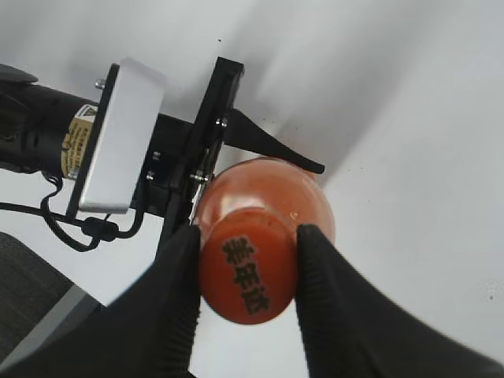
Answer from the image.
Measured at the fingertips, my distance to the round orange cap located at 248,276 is 1.6 centimeters.
